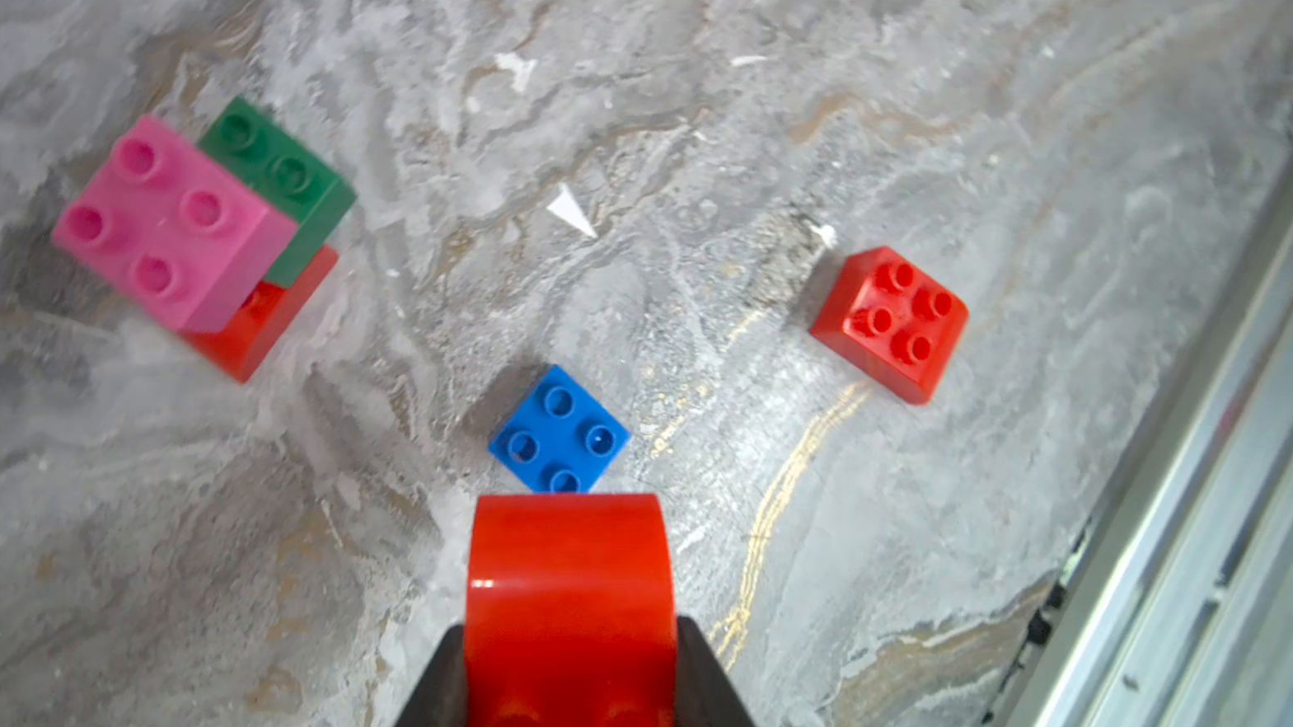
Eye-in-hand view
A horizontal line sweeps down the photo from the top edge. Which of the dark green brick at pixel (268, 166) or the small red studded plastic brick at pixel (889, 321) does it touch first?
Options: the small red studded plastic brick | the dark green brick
the dark green brick

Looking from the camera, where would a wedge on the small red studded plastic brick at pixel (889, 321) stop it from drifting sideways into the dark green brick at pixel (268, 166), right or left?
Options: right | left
left

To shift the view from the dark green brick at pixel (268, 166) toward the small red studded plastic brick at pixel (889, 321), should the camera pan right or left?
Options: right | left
right

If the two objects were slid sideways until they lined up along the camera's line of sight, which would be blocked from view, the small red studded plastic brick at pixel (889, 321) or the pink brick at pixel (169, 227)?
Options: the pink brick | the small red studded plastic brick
the small red studded plastic brick

